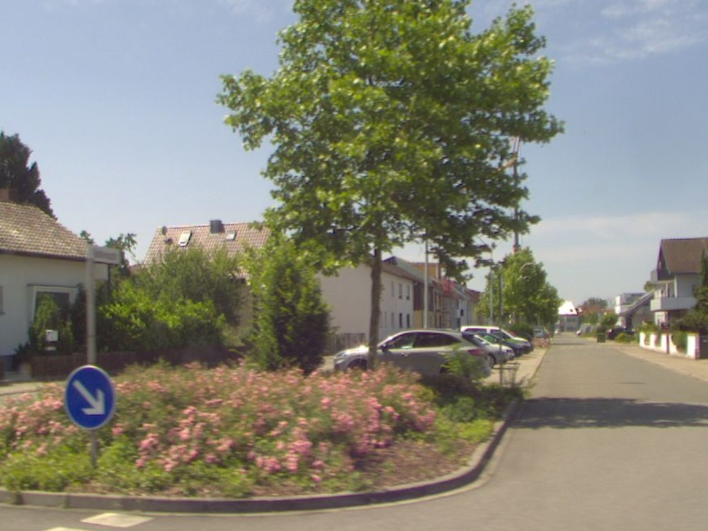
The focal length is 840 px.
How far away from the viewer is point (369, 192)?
1593 centimetres

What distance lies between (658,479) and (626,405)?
1064 centimetres

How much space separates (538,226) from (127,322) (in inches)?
729

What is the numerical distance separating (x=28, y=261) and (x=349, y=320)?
136 feet

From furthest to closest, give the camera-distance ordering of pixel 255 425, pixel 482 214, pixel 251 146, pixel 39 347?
1. pixel 39 347
2. pixel 251 146
3. pixel 482 214
4. pixel 255 425

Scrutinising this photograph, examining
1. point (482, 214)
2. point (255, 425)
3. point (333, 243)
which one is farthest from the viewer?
point (482, 214)

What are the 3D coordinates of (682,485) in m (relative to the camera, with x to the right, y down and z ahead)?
(3.45, 2.24, 9.10)

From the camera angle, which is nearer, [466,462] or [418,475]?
[418,475]

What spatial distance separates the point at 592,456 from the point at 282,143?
485 inches

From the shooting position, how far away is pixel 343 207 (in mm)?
16711

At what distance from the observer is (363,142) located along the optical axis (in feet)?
55.0

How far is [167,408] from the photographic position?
9184 millimetres

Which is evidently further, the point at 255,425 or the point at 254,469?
the point at 255,425

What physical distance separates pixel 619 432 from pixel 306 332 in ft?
17.6

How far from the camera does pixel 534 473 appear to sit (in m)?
9.92

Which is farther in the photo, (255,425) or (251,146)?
(251,146)

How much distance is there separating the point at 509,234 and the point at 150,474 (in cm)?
1123

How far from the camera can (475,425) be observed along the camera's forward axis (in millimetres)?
13165

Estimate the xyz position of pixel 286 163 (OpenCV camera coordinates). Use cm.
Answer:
(-152, -214, 1865)

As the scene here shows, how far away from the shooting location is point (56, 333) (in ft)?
91.2

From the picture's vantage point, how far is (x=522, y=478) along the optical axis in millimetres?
9538

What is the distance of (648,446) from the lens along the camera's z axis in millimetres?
12240

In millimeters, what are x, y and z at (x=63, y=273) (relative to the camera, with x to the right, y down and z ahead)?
(-11486, 282, 32433)
